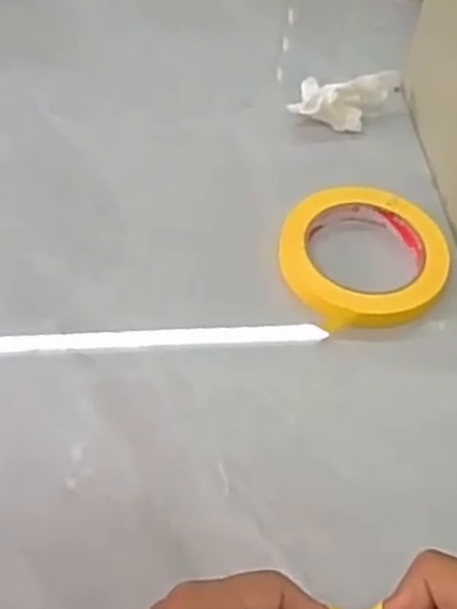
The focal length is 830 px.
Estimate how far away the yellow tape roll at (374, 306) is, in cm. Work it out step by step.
Opposite edges: (278, 258), (451, 258)
Real span ≈ 11.4 cm
Span in pixels = 451 - 278 = 173 px
Depth = focal length · real span / span in pixels = 830 · 11.4 / 173 = 54.7 cm
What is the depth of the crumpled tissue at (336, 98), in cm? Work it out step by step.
Opposite edges: (287, 105), (388, 96)
Real span ≈ 7.8 cm
Span in pixels = √((388 - 287)² + (105 - 96)²) = 101 px
Depth = focal length · real span / span in pixels = 830 · 7.8 / 101 = 64.1 cm
